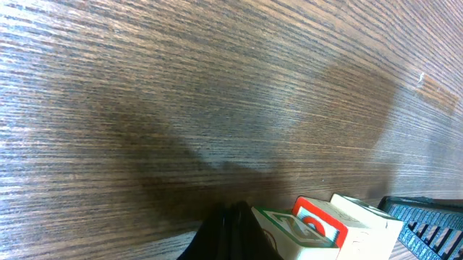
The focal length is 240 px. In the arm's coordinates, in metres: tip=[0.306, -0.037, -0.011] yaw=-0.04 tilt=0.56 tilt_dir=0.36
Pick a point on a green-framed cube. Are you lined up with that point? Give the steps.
Green-framed cube: pixel (290, 232)
Spot straight below the gripper: (224, 207)
Gap right in the image: about 0.019 m
Gap up in the image: about -0.007 m
Image right, in the arm's axes = (cos(yaw), sin(yaw)) = (cos(-0.04), sin(-0.04)) = (0.999, -0.040)
Image up, in the arm's axes = (-sin(yaw), cos(yaw)) = (0.040, 0.999)
Move = gap right * image right + gap up * image up = 0.019 * (0.999, -0.040) + (-0.007) * (0.040, 0.999) = (0.019, -0.008) m
Target = tip + move = (0.306, -0.037) + (0.019, -0.008) = (0.325, -0.045) m
Distance to move = sqrt(0.019^2 + (-0.008)^2) = 0.021 m
Lined up (within 0.02 m)? 0.021 >= 0.02, so no
